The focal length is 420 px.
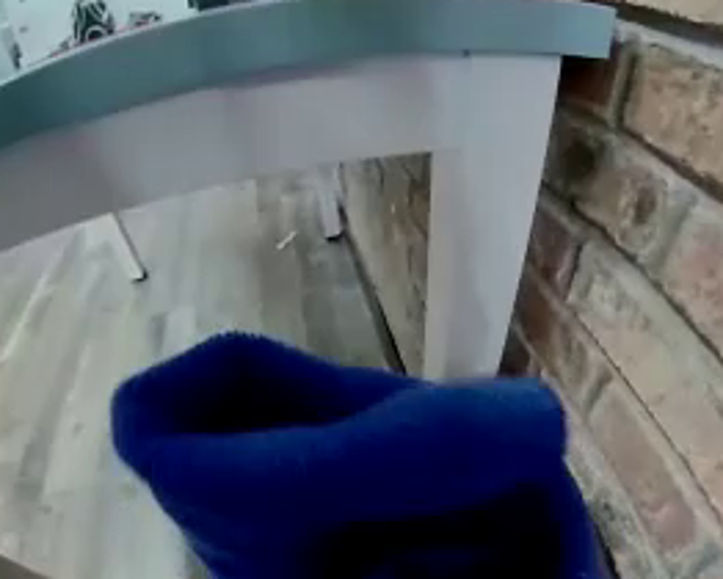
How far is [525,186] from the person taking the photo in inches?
9.31

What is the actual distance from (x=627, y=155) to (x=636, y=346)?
103mm

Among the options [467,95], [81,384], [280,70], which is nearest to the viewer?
[280,70]

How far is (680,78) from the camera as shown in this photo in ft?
0.507

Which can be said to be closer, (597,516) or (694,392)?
(694,392)

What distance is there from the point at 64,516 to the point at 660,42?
3.816ft

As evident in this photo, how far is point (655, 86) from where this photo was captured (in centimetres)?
17.0

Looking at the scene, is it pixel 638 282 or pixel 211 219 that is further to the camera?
pixel 211 219

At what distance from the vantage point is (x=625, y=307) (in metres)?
0.211

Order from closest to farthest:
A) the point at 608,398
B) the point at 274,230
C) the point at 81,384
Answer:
the point at 608,398 < the point at 81,384 < the point at 274,230

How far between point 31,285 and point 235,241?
93.7 centimetres

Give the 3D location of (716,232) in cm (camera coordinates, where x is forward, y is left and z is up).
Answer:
(14.8, -15.0, 3.2)

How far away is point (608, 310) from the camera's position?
0.226 meters

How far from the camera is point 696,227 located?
0.158 metres

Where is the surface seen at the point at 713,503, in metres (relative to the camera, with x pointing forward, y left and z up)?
(0.144, -0.172, -0.095)

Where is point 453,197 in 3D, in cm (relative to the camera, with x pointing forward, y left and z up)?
(24.0, -5.2, 5.4)

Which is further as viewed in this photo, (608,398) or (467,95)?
(608,398)

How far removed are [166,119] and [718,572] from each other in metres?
0.336

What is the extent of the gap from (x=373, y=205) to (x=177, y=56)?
2.510 feet

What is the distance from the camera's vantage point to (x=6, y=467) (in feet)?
2.816

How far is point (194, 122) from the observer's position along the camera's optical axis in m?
0.179

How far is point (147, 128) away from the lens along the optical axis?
174 millimetres

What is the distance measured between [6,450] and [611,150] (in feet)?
4.575
